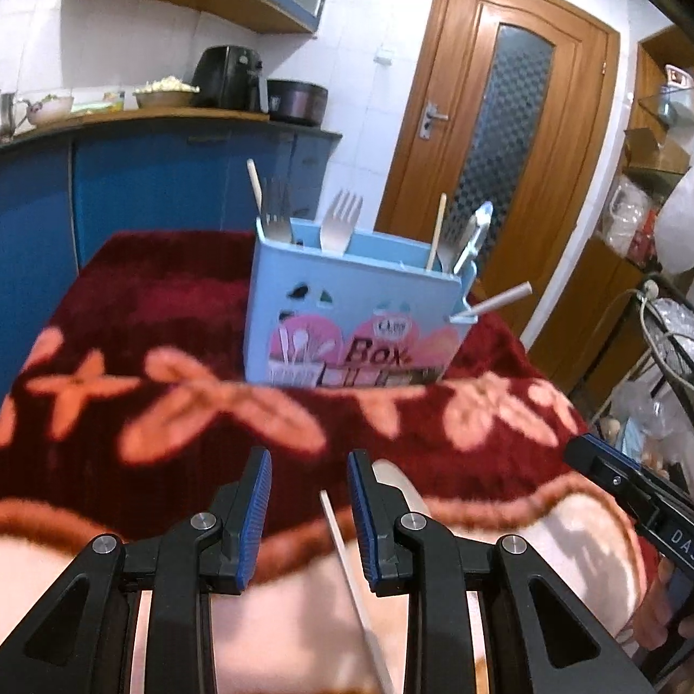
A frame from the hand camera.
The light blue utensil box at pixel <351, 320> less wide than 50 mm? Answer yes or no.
No
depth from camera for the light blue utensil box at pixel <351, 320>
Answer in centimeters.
22.7 cm
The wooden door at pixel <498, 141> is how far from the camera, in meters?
0.997 m
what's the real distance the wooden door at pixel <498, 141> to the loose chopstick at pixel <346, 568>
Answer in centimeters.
156.0 cm
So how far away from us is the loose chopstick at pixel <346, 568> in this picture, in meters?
0.158 m
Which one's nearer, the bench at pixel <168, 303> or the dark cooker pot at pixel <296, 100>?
The bench
